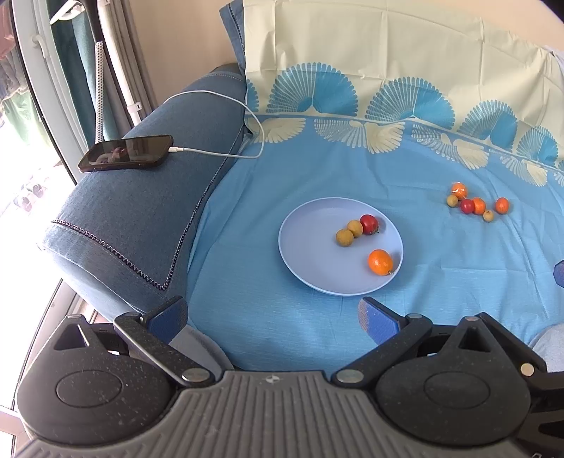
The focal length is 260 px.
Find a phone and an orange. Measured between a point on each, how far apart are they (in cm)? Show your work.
Phone: at (140, 152), depth ≈ 34.4 cm
Orange: at (380, 263), depth ≈ 35.2 cm
Offset across the image ≈ 39.1 cm
Depth offset = 35.2 - 34.4 = 0.8 cm
Total distance = √(offset across the image² + depth offset²) = √(39.1² + 0.8²) = 39.1 cm
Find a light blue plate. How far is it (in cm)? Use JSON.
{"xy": [333, 269], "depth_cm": 38.0}
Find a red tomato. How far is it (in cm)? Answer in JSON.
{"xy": [369, 223], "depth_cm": 40.9}
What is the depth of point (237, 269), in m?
0.393
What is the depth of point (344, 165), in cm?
54.9
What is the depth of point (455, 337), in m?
0.070
